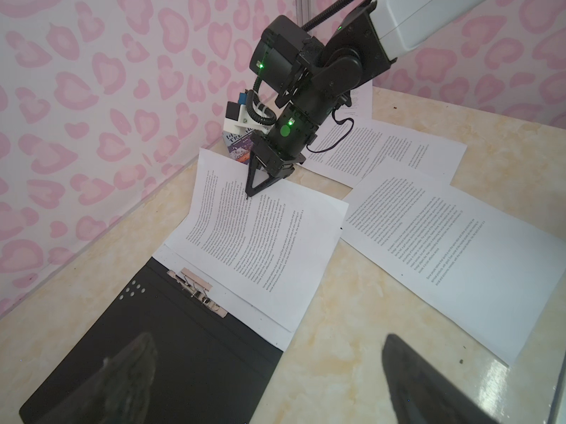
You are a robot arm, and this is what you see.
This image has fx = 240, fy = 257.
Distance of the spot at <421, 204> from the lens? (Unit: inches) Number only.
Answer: 17.6
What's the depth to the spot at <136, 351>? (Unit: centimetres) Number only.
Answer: 7.9
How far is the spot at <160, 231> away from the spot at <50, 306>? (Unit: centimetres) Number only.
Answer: 23.6
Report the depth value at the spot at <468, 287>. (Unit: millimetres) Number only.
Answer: 359
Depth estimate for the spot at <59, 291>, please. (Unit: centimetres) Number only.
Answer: 44.1
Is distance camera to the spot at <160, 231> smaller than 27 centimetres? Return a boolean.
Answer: false
